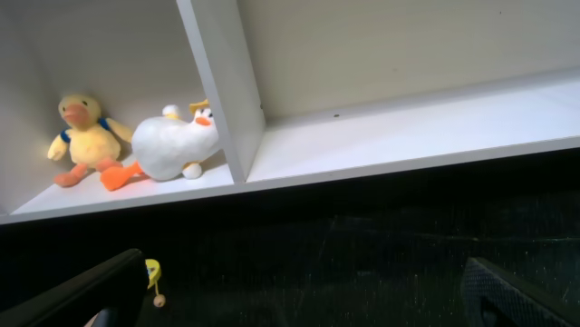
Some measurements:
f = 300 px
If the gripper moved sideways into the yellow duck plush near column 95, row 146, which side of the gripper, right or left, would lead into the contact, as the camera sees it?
left
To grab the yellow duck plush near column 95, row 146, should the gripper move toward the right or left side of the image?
left
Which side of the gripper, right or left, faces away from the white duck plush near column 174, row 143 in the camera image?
right
